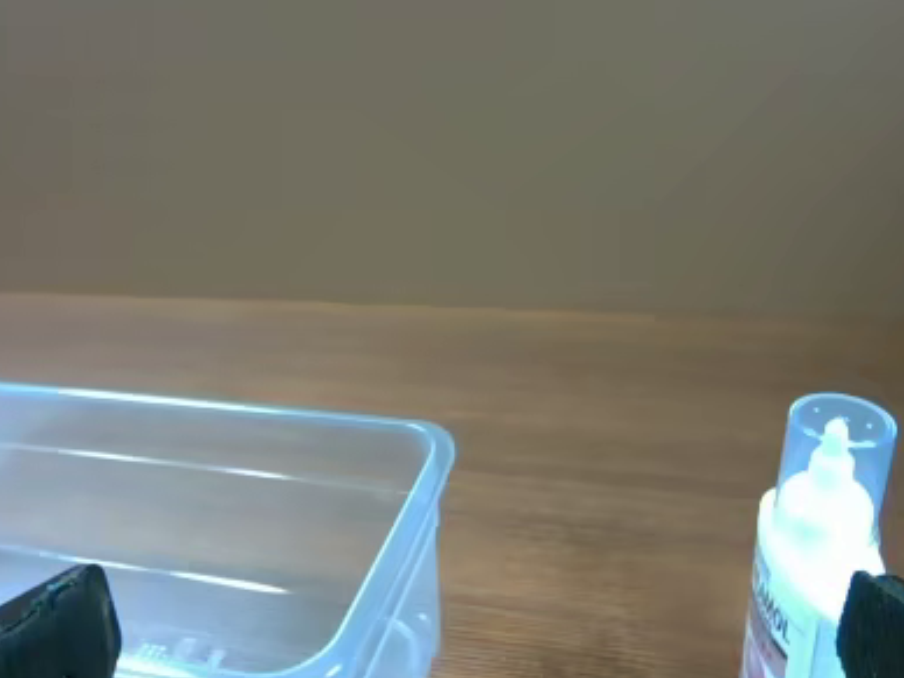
[INFO] end effector tip to the bottle distance: 162 mm
